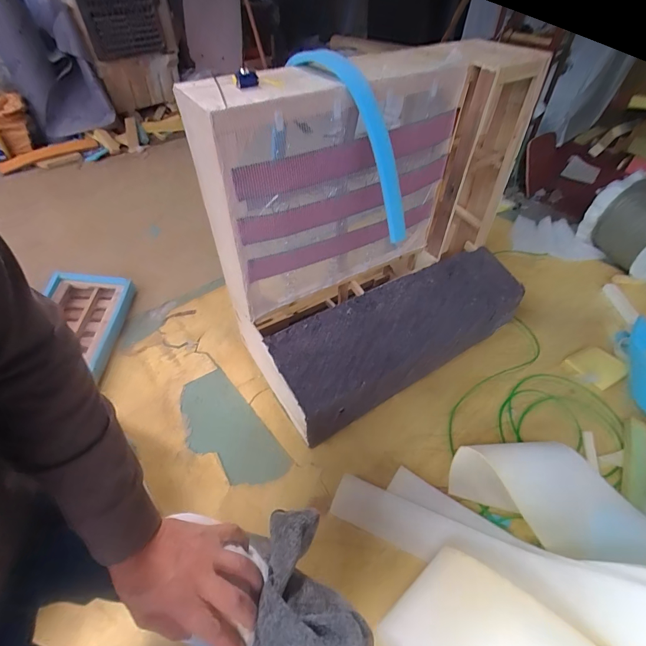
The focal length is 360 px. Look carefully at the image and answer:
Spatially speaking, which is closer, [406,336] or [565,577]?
[565,577]

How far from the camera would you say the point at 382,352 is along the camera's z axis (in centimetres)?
134.2

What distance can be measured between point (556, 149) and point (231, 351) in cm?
233.5

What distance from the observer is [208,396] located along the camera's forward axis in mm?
1507

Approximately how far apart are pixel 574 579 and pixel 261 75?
1.587 m

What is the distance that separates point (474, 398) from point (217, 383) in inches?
41.23

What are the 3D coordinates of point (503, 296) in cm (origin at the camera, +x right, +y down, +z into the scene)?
(74.1, -10.8, 150.3)

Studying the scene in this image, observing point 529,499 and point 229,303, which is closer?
point 529,499

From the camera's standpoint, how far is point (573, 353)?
1.515 meters

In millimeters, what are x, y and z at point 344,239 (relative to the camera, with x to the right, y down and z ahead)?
(75, -292, 1268)

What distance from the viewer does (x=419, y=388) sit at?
1449mm

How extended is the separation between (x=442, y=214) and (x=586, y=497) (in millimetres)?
1005

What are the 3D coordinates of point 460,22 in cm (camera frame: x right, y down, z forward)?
(53.0, -116.3, 141.1)

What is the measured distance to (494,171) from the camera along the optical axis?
127.3cm

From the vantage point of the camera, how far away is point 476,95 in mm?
1000

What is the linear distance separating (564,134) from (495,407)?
184.3cm

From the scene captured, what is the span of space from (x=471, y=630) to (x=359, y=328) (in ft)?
2.936

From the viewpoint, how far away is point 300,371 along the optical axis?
4.191 ft

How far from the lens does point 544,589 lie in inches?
35.49

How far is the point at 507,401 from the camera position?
141.8 cm

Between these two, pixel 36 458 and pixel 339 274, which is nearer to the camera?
pixel 36 458

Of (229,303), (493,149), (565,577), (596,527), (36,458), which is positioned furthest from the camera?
(229,303)

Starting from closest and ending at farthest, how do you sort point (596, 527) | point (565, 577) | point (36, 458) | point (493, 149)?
point (36, 458)
point (565, 577)
point (596, 527)
point (493, 149)
